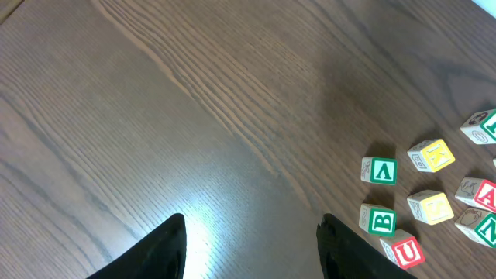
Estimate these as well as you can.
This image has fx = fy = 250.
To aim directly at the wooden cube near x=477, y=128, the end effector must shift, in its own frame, down.
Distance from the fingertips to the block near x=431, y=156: 29.2 cm.
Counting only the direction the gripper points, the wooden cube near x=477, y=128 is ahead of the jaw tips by 20.3 cm.
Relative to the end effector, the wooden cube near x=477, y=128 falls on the right.
